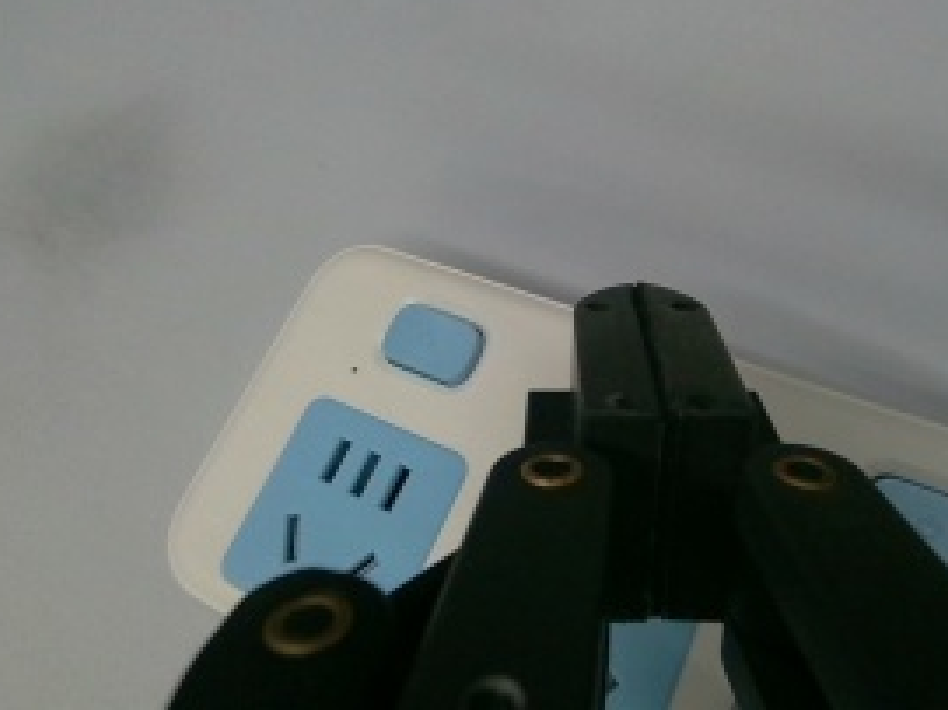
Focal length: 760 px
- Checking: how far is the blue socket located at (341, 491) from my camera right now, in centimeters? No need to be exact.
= 13
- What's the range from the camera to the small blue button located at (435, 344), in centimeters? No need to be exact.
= 14
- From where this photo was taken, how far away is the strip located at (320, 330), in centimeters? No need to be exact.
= 14
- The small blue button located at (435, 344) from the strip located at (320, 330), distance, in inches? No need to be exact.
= 1
